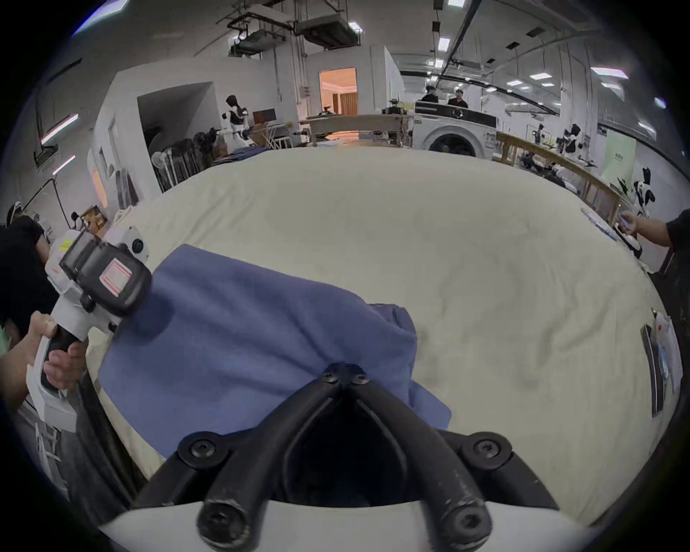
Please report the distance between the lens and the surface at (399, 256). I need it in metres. Roughly 0.197 metres from the viewpoint.
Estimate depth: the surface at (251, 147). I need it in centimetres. Close to 93.4 centimetres.
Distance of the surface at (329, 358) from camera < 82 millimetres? No.
